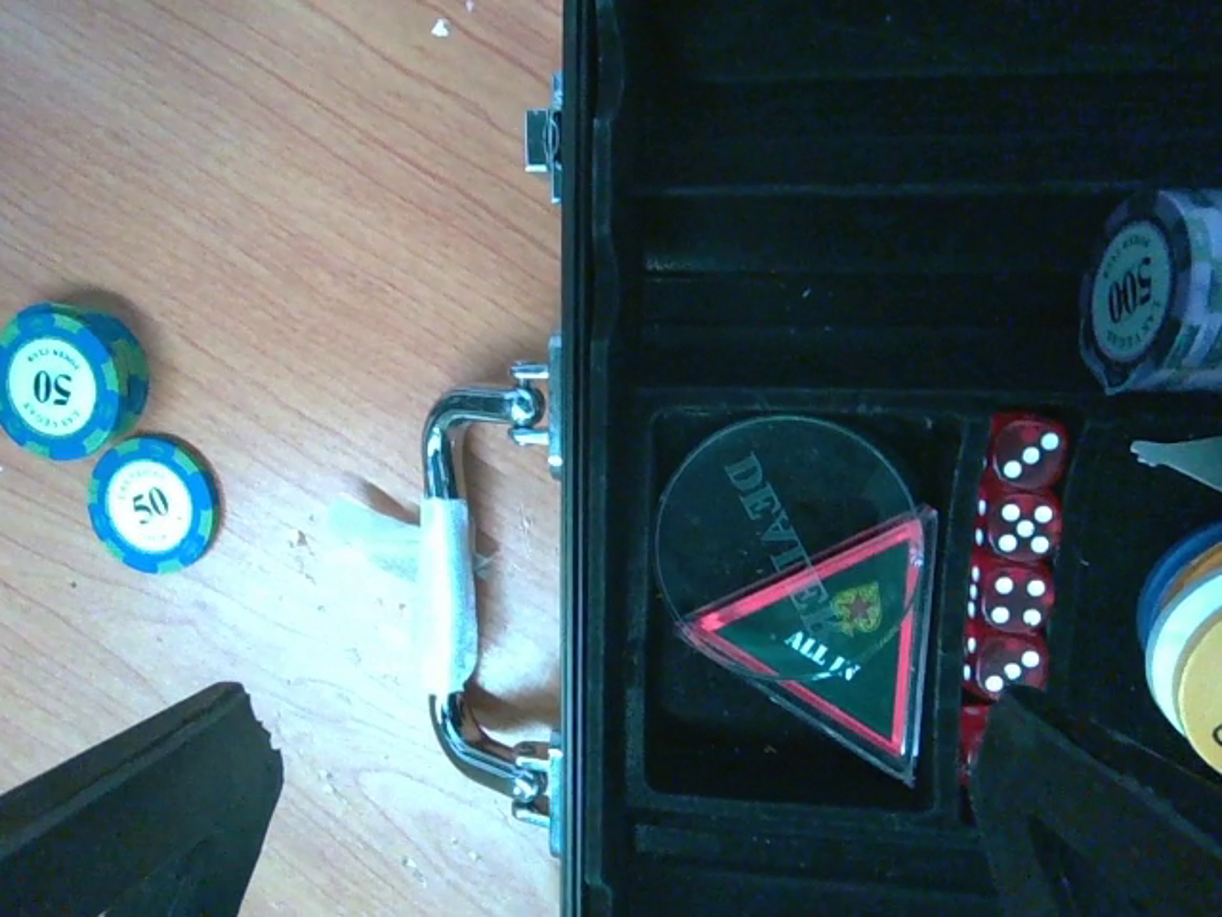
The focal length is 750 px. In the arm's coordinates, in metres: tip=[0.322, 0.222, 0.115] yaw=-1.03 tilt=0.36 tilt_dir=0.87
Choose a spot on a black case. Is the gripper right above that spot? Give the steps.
Black case: pixel (837, 209)
Going straight down, the gripper lands at: (666, 561)
Offset right in the picture ≈ 0.037 m
Offset up in the picture ≈ 0.081 m
Picture right, in the arm's axes = (cos(yaw), sin(yaw)) = (cos(-1.03), sin(-1.03)) = (0.515, -0.857)
Picture up, in the arm's axes = (-sin(yaw), cos(yaw)) = (0.857, 0.515)
Move = offset right × picture right + offset up × picture up = 0.037 × (0.515, -0.857) + 0.081 × (0.857, 0.515) = (0.088, 0.010) m
Target = tip + move = (0.322, 0.222) + (0.088, 0.010) = (0.410, 0.232) m
Distance to move = √(0.088² + 0.010²) = 0.089 m
Lined up (within 0.02 m)? 0.089 ≥ 0.02, so no
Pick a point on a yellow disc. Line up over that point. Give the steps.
Yellow disc: pixel (1190, 692)
Going straight down, the gripper lands at: (666, 561)
Offset right in the picture ≈ 0.115 m
Offset up in the picture ≈ -0.025 m
Picture right, in the arm's axes = (cos(yaw), sin(yaw)) = (cos(-1.03), sin(-1.03)) = (0.515, -0.857)
Picture up, in the arm's axes = (-sin(yaw), cos(yaw)) = (0.857, 0.515)
Move = offset right × picture right + offset up × picture up = 0.115 × (0.515, -0.857) + (-0.025) × (0.857, 0.515) = (0.038, -0.111) m
Target = tip + move = (0.322, 0.222) + (0.038, -0.111) = (0.360, 0.111) m
Distance to move = √(0.038² + (-0.111)²) = 0.117 m
Already lined up (within 0.02 m)? 0.117 ≥ 0.02, so no
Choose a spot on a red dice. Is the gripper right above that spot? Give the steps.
Red dice: pixel (1028, 453)
Going straight down, the gripper lands at: (666, 561)
Offset right in the picture ≈ 0.078 m
Offset up in the picture ≈ 0.028 m
Picture right, in the arm's axes = (cos(yaw), sin(yaw)) = (cos(-1.03), sin(-1.03)) = (0.515, -0.857)
Picture up, in the arm's axes = (-sin(yaw), cos(yaw)) = (0.857, 0.515)
Move = offset right × picture right + offset up × picture up = 0.078 × (0.515, -0.857) + 0.028 × (0.857, 0.515) = (0.064, -0.052) m
Target = tip + move = (0.322, 0.222) + (0.064, -0.052) = (0.386, 0.170) m
Distance to move = √(0.064² + (-0.052)²) = 0.082 m
Lined up (within 0.02 m)? 0.082 ≥ 0.02, so no
